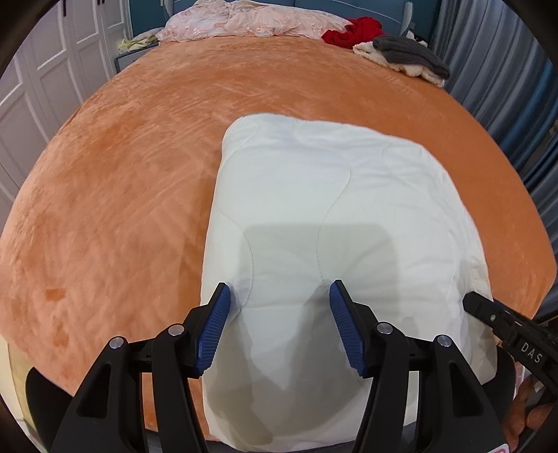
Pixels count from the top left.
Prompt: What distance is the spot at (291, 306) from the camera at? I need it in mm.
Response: 114

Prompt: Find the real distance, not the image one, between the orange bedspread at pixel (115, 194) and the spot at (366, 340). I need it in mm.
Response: 309

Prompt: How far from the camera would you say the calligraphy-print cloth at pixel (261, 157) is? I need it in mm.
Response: No calligraphy-print cloth visible

